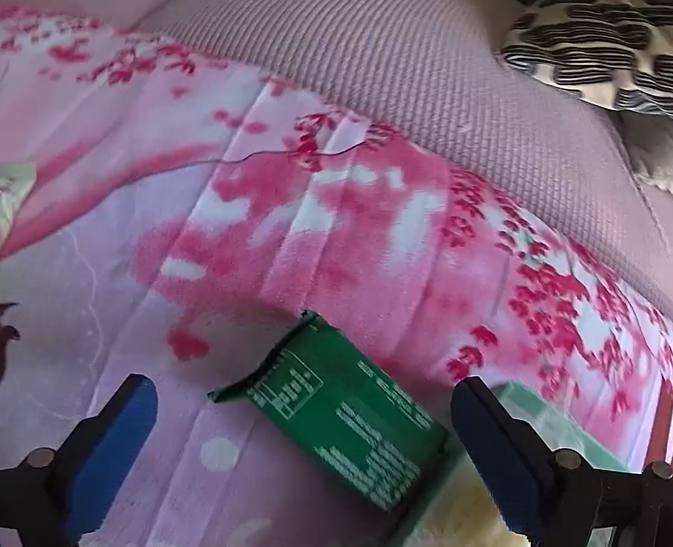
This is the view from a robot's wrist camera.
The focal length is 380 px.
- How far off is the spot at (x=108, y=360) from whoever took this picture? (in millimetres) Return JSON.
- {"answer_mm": 130}
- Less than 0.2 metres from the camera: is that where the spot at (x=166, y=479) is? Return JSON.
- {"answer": true}
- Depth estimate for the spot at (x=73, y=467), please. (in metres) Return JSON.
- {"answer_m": 0.059}
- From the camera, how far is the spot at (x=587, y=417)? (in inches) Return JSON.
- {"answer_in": 6.7}
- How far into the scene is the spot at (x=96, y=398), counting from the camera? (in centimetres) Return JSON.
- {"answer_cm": 12.2}
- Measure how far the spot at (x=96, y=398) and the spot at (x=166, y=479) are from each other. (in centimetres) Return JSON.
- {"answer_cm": 4.2}
